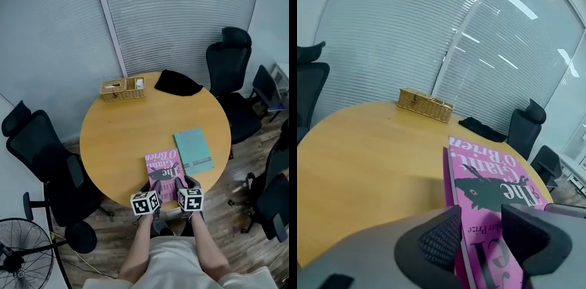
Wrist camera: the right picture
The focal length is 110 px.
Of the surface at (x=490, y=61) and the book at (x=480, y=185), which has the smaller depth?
the book at (x=480, y=185)
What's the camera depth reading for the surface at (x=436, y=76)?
74.6 centimeters
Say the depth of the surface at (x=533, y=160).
114.0 centimeters
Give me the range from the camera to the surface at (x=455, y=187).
12.1 centimeters
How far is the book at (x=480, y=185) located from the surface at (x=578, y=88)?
182.3 centimeters
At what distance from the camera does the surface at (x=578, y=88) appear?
68.3 centimeters
